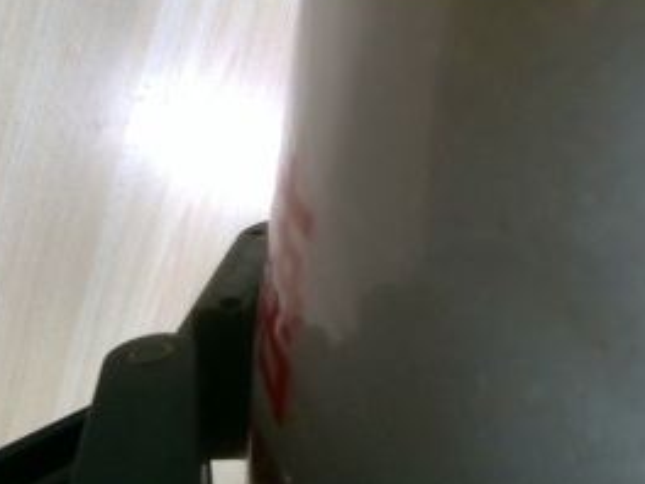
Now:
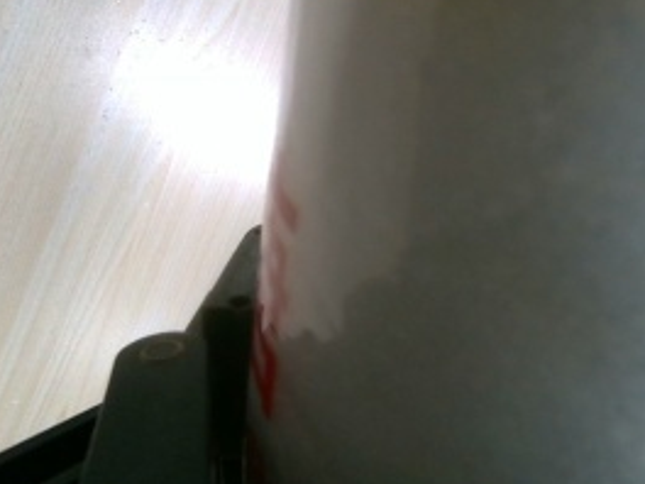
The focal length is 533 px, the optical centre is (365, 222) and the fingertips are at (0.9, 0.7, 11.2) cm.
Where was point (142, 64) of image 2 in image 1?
[151, 126]
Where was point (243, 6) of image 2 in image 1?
[241, 53]
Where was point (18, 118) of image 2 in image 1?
[38, 201]
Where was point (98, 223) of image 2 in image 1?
[128, 287]
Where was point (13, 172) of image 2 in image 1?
[40, 253]
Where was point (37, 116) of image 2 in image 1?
[56, 195]
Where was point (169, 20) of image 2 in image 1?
[171, 80]
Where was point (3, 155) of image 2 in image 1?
[29, 238]
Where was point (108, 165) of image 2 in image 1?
[130, 229]
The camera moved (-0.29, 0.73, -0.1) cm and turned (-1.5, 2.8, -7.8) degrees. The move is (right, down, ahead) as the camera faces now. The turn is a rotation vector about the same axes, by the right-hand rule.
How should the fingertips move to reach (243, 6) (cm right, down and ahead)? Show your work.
Same point in image 1: (241, 53)
Lens distortion: small
With the camera's turn undone = (241, 53) rotated by (1.5, -2.8, 7.8) degrees = (238, 18)
Disparity in y = 18 - 6 = 12 px
Pixels from centre = 18 - 222 = -204 px
Depth = (focal length * move down - pixels from centre * move ahead) / disparity = (533 * 0.73 - (-204) * (-0.1)) / 12 = (389.09 - 20.4) / 12 = 368.69 / 12 = 30.7 cm
Right of the camera = (x - centre x) * depth / focal length = (243 - 365) * 30.7 / 533 = -7.0 cm
Down from the camera = (y - centre y) * depth / focal length = (6 - 222) * 30.7 / 533 = -12.4 cm
From the fingertips = (right, down, depth) - fingertips = (-7.0, -12.4, 30.7) - (0.9, 0.7, 11.2) = (-7.9, -13.1, 19.5) cm
Between the fingers? no
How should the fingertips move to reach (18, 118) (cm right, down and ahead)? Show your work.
Same point in image 1: (38, 201)
Lens distortion: small
With the camera's turn undone = (38, 201) rotated by (1.5, -2.8, 7.8) degrees = (7, 139)
Disparity in y = 139 - 118 = 21 px
Pixels from centre = 139 - 222 = -83 px
Depth = (focal length * move down - pixels from centre * move ahead) / disparity = (533 * 0.73 - (-83) * (-0.1)) / 21 = (389.09 - 8.3) / 21 = 380.79 / 21 = 18.1 cm
Right of the camera = (x - centre x) * depth / focal length = (18 - 365) * 18.1 / 533 = -11.8 cm
Down from the camera = (y - centre y) * depth / focal length = (118 - 222) * 18.1 / 533 = -3.5 cm
From the fingertips = (right, down, depth) - fingertips = (-11.8, -3.5, 18.1) - (0.9, 0.7, 11.2) = (-12.7, -4.2, 6.9) cm
Between the fingers? no
